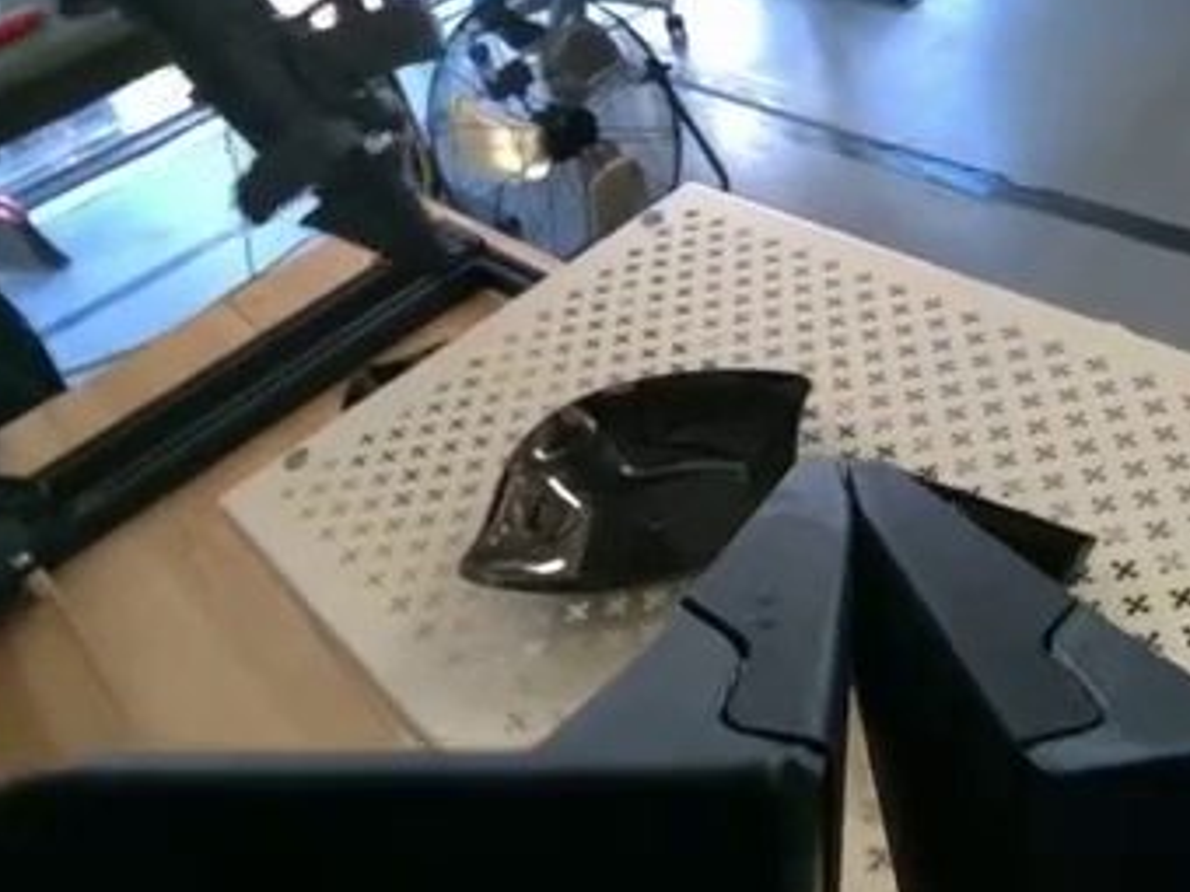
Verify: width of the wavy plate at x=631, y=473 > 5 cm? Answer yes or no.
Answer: Yes.
